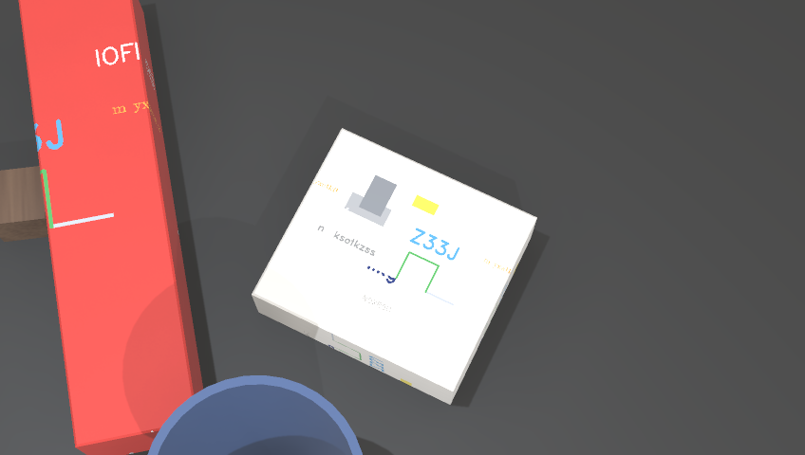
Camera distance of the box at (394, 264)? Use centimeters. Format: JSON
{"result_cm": 50.4}
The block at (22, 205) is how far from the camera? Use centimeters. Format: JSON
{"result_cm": 51.8}
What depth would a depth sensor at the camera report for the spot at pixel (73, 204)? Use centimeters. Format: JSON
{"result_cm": 50.3}
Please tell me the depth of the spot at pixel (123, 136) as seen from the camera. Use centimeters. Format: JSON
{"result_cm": 51.2}
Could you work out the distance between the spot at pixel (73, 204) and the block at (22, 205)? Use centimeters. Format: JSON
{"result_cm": 2.8}
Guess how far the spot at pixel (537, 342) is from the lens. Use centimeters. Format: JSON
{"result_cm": 52.5}
